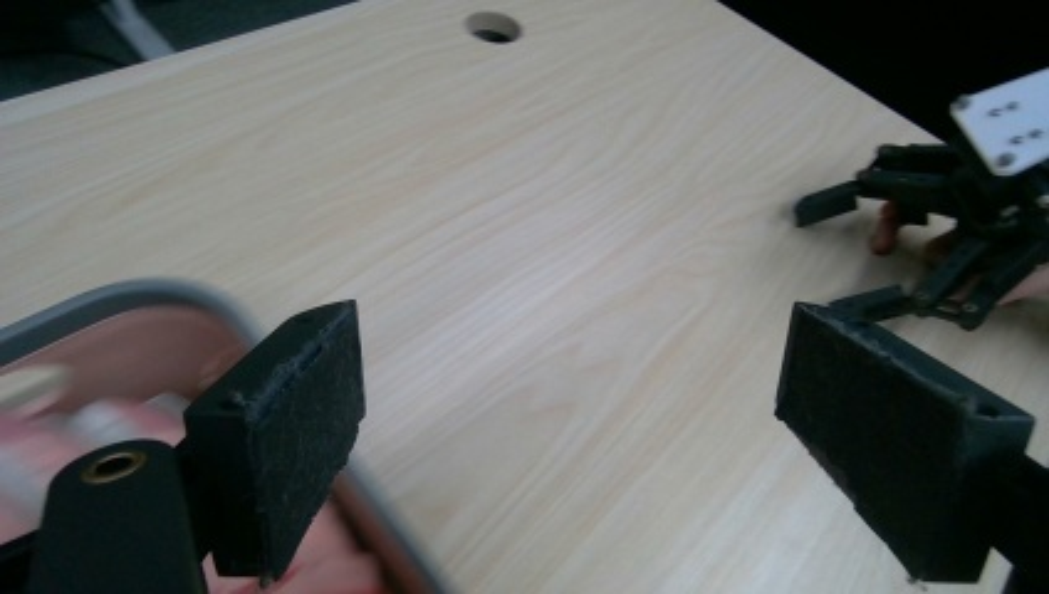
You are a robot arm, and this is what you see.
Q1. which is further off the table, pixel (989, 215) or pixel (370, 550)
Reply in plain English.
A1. It's pixel (989, 215).

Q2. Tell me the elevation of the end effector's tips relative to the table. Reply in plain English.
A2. I'd estimate 159 millimeters.

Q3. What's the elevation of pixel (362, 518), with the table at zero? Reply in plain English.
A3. It's 32 millimeters up.

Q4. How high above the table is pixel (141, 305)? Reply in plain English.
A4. It's 88 millimeters up.

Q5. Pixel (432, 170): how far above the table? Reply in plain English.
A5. Its height is 0 millimeters.

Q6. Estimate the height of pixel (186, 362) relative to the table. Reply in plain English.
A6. Its height is 47 millimeters.

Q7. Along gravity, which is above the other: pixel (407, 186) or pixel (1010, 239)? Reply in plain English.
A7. It's pixel (1010, 239).

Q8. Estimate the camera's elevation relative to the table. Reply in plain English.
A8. The camera is at 253 millimeters.

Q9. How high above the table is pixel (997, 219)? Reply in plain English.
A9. It's 81 millimeters up.

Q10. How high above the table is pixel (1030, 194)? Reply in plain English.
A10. It's 101 millimeters up.

